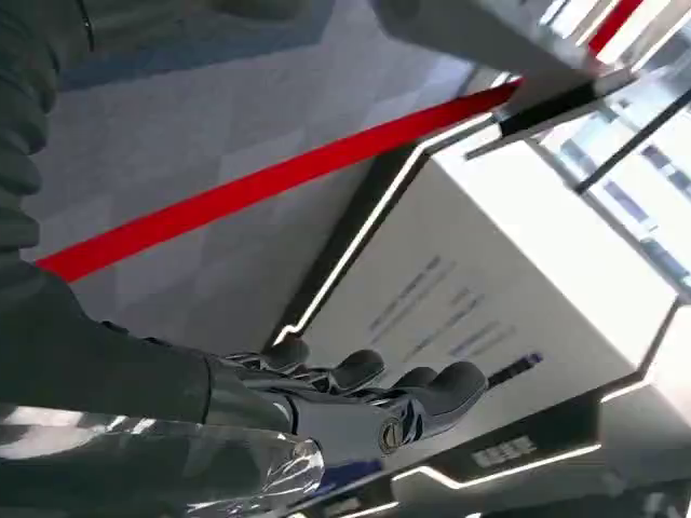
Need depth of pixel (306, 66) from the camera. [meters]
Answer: 2.15 metres
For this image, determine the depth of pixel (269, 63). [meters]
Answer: 1.94 metres
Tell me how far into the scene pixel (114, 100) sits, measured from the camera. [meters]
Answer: 1.51 metres
